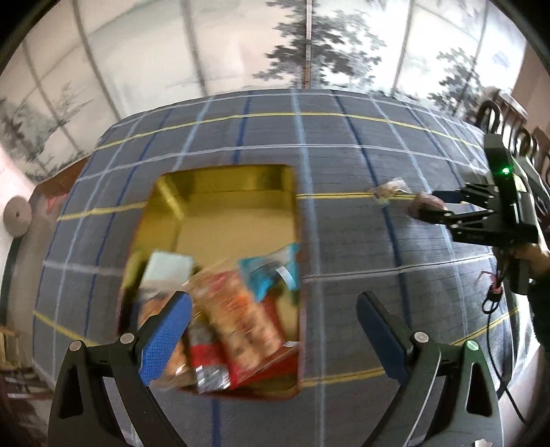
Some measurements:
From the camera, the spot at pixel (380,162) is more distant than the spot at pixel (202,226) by 5 centimeters.
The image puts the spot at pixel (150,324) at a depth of 7 centimeters.
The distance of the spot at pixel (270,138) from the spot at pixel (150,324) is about 33 centimeters.
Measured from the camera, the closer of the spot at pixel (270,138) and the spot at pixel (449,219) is the spot at pixel (449,219).
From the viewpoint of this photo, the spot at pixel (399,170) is 29 centimeters away.
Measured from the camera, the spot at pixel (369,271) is 22 centimeters away.
